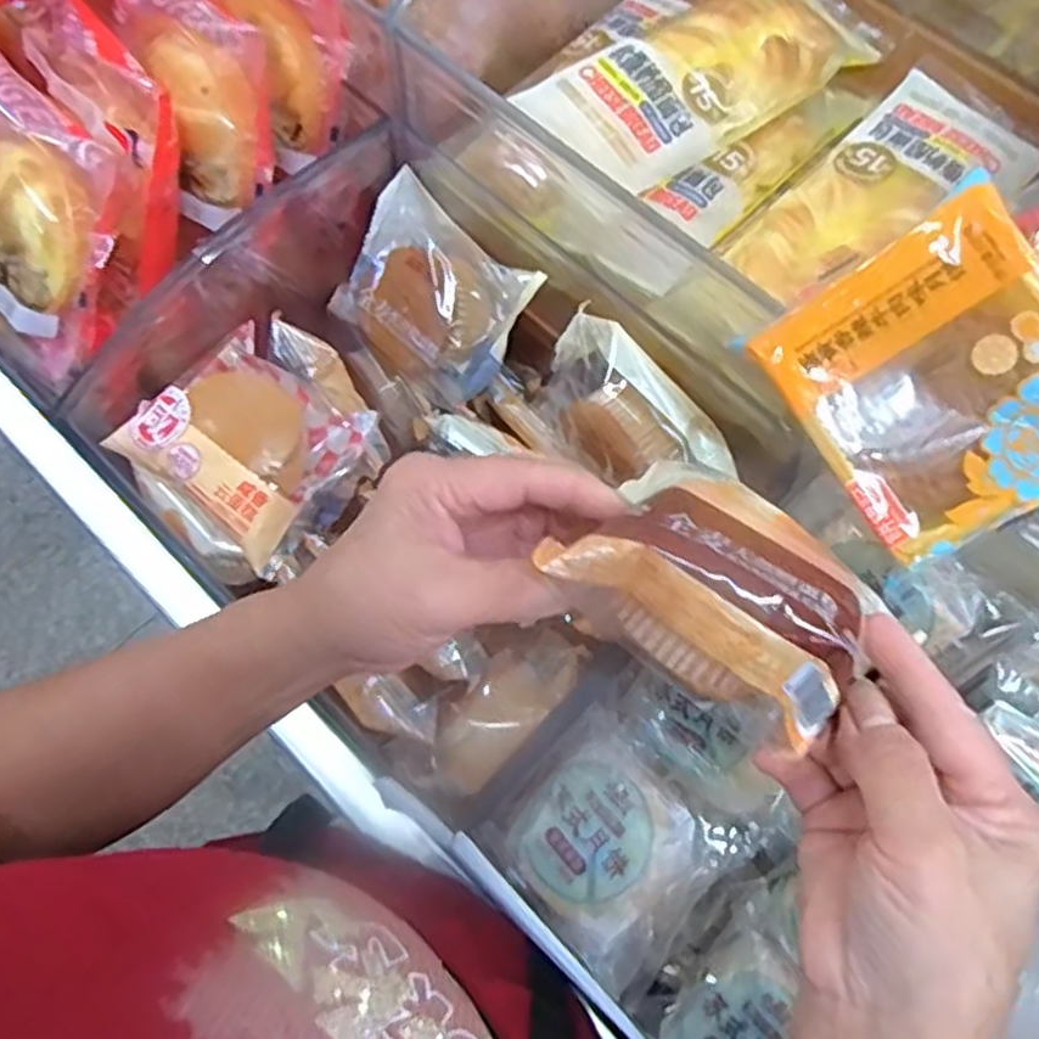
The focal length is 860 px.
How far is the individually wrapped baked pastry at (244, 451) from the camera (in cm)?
47.4
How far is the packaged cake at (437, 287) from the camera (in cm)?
50.8
